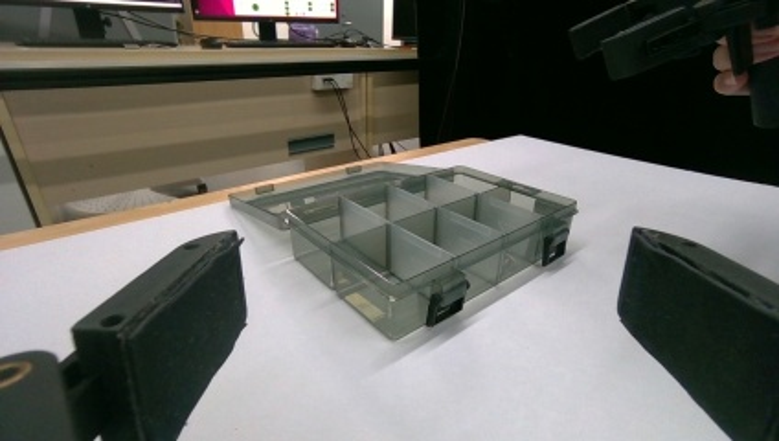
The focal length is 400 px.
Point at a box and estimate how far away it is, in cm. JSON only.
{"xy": [425, 245], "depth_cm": 25.4}
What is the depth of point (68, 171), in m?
1.140
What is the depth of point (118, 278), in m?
0.287
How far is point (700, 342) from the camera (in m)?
0.068
